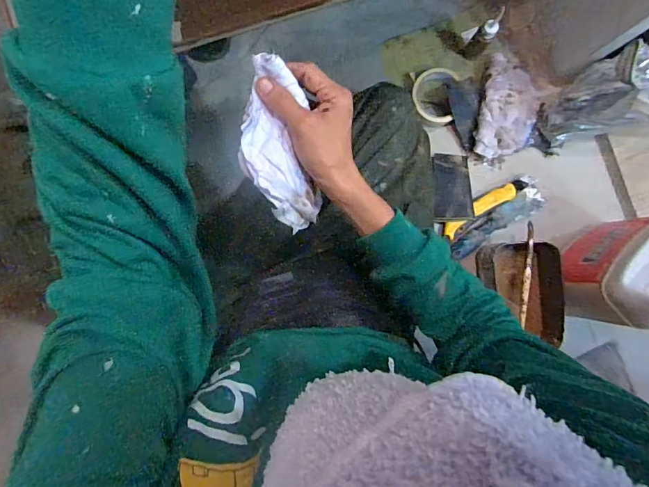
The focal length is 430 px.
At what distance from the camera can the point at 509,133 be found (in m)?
0.748

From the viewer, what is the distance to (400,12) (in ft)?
2.552

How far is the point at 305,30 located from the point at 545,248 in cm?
56.0

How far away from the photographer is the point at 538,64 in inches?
30.53

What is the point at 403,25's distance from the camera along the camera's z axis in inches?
31.00

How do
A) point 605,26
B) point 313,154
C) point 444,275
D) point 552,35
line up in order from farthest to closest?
1. point 552,35
2. point 605,26
3. point 444,275
4. point 313,154

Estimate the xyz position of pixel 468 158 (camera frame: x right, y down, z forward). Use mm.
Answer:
(255, -152, 772)

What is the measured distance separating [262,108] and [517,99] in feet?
1.768

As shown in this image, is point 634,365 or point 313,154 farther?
point 634,365

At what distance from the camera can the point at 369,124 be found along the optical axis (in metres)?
0.647

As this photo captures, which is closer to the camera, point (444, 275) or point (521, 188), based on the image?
point (444, 275)

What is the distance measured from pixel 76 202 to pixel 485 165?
68.7 centimetres

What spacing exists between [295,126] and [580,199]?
0.661 metres

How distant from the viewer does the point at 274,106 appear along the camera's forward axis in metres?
0.410

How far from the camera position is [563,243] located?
0.815 meters

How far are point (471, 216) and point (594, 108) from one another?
25.4 centimetres

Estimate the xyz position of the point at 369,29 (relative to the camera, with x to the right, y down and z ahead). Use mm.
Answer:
(80, -391, 786)

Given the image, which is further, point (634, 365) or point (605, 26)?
point (634, 365)

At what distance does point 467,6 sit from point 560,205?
396 millimetres

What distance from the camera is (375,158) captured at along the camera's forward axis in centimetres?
64.1

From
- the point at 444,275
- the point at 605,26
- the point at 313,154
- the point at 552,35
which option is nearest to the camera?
the point at 313,154

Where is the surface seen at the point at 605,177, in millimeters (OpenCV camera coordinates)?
(505, -120, 790)

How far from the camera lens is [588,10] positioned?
2.226 feet
